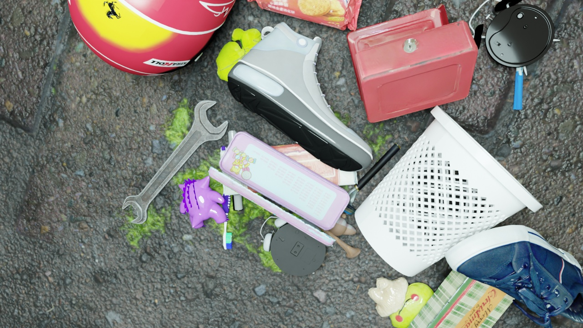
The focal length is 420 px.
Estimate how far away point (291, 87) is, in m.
0.60
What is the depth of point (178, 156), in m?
0.74
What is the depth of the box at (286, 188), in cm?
63.5
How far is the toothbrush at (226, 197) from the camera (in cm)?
73.9
